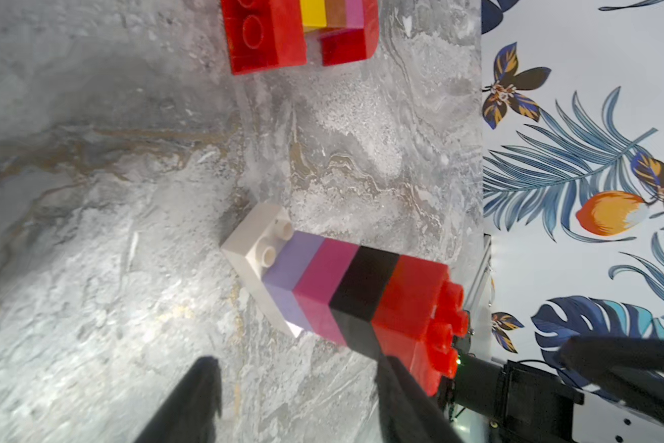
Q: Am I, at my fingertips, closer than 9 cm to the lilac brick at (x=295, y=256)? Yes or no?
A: Yes
